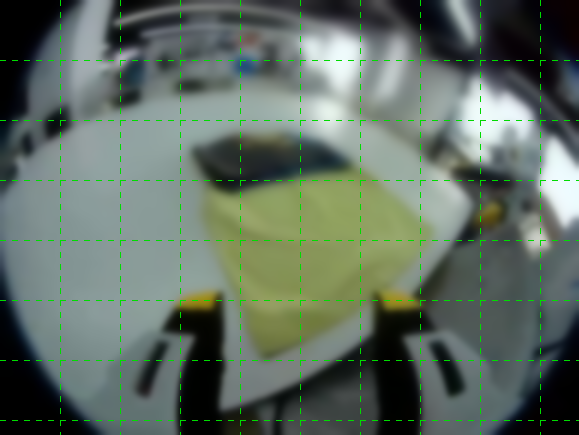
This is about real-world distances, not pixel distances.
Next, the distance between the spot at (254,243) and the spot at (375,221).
8.0 inches.
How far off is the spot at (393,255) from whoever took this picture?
10.3 inches.
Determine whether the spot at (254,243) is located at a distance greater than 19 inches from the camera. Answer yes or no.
No.
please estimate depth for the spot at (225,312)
6.4 inches.
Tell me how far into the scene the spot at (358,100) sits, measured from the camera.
128.0 inches.
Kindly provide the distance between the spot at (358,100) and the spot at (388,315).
161.5 inches.
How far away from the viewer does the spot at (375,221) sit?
12.2 inches.
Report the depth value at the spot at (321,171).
15.2 inches.
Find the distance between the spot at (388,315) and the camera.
3.1 inches.
